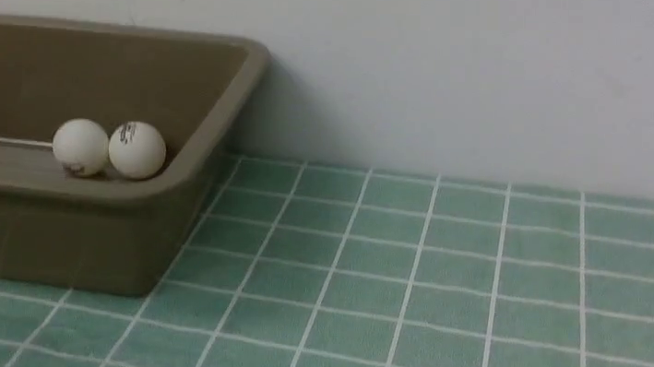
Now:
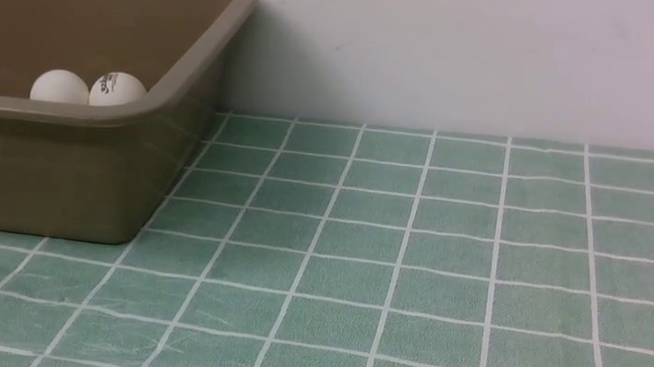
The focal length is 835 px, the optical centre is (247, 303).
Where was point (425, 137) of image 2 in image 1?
[429, 184]
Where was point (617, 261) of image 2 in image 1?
[607, 318]
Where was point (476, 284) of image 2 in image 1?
[473, 341]
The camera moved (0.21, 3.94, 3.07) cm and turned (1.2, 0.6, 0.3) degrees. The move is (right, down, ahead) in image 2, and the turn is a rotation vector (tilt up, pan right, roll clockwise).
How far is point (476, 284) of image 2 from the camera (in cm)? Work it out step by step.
In image 1: (473, 341)
Lens distortion: small
With the camera's turn undone = (473, 341) rotated by (-1.2, -0.6, -0.3) degrees = (464, 357)
Parallax in y = 357 - 284 = 73 px
Pixels from centre = 357 - 303 = 54 px
Depth = (focal length × move down - pixels from centre × move ahead) / parallax = (835 × 3.94 - 54 × 3.07) / 73 = (3289.9 - 165.78) / 73 = 3124.12 / 73 = 42.8 cm
